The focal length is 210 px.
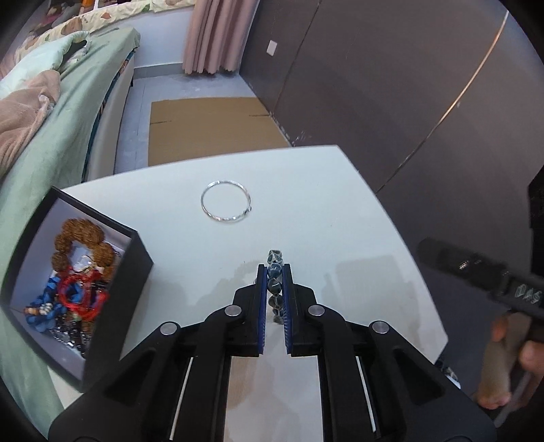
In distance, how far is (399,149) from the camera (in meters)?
0.541

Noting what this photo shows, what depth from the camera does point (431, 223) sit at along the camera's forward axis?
490 millimetres

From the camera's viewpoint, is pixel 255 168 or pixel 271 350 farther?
pixel 255 168

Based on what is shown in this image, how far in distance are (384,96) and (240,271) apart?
687 millimetres

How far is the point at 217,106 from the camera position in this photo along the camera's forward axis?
1.061 m

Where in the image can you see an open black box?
(112, 272)

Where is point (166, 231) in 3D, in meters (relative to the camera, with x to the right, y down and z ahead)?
(-0.098, 0.012, 0.176)

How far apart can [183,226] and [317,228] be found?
0.141m

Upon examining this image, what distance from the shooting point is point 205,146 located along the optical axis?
0.868 meters

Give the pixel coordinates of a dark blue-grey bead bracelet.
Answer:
(274, 282)

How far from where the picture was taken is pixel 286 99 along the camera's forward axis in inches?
38.30

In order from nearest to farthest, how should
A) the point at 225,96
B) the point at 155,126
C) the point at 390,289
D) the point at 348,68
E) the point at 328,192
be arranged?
the point at 390,289, the point at 328,192, the point at 348,68, the point at 155,126, the point at 225,96

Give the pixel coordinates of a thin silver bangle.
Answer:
[226,201]

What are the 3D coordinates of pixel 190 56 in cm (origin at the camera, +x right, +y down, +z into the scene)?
(-54.4, -108.7, 100.9)

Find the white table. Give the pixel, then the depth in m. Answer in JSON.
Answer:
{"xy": [306, 211], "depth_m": 0.237}

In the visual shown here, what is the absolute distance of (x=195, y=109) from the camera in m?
0.995

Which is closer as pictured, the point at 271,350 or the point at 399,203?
the point at 271,350

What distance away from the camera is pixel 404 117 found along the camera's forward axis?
48.9 cm

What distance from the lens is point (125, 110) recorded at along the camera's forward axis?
85.5cm

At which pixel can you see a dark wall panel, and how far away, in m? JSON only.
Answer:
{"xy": [408, 85], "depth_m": 0.434}

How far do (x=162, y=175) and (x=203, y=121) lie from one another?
2.965 ft

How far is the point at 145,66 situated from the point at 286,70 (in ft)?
3.450
